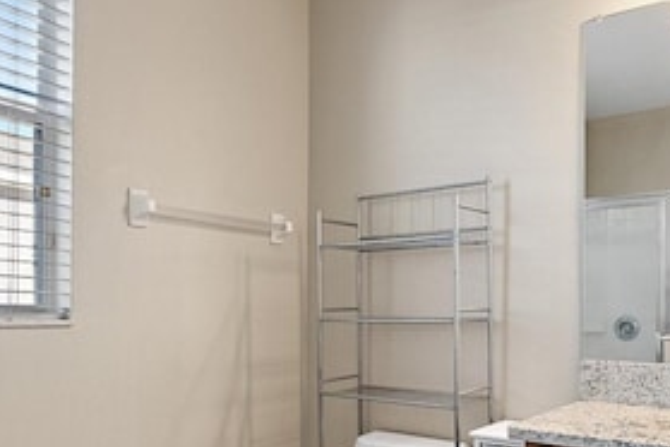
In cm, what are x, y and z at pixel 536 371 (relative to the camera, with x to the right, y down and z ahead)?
(68, 50, 200)

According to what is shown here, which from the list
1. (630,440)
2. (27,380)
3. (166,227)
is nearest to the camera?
(630,440)

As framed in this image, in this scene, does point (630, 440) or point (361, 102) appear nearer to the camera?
point (630, 440)

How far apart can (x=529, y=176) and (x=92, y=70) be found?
1.42 m

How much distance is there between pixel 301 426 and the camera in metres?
2.63

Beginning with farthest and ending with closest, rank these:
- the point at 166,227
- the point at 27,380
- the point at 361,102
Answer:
1. the point at 361,102
2. the point at 166,227
3. the point at 27,380

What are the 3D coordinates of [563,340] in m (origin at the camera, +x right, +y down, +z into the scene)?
(0.75, 0.38, 1.96)

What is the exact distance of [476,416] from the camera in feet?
6.97

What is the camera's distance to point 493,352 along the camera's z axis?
2115 millimetres

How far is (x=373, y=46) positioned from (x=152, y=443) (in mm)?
1711

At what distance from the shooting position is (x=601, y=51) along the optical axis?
1.99 metres

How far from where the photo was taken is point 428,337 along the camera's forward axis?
2.30 metres

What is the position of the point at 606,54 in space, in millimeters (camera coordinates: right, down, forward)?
(855, -513, 1985)

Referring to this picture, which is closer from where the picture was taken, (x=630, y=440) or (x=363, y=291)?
(x=630, y=440)

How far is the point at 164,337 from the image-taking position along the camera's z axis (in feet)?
7.17

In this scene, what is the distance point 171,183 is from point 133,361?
0.62m

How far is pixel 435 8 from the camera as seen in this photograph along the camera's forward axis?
96.1 inches

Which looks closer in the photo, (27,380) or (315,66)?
(27,380)

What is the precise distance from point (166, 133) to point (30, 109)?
1.41 ft

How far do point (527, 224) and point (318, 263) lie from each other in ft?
2.67

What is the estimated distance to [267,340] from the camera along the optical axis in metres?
2.53

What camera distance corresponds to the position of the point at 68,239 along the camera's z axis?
1.99 metres

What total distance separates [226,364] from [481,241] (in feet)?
3.43
